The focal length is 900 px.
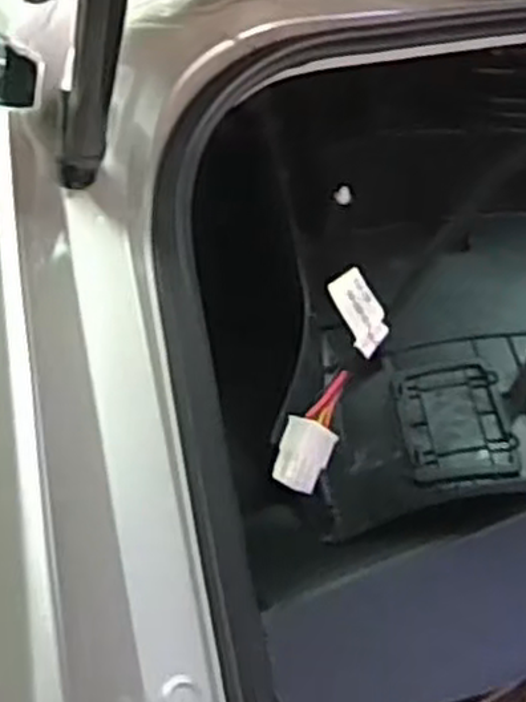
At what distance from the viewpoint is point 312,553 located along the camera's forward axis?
871 mm

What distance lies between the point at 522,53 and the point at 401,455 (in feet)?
2.257

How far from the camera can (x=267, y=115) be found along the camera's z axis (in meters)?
1.094

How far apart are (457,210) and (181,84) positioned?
1.290ft

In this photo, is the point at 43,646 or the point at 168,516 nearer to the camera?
the point at 43,646

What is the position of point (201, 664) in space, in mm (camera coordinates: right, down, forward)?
(-40, 217, 698)

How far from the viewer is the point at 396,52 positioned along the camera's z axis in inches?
32.97

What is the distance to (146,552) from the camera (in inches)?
27.92

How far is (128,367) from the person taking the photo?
747 millimetres

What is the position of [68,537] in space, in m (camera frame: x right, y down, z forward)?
(-0.138, 0.130, 0.707)

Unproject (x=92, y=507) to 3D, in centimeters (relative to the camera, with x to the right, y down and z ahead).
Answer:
(-12.3, 11.0, 71.3)

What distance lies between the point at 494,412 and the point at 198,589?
34.4 centimetres

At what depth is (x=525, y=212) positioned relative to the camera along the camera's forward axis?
3.432 feet

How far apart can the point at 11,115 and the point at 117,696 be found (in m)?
0.448

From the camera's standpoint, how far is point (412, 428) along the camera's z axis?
0.884m

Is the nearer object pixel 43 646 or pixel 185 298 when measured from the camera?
pixel 43 646

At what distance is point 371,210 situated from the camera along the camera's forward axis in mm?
1041

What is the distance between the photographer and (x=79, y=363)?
742 mm

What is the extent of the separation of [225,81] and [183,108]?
44mm

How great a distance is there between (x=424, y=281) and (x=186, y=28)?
1.242 ft
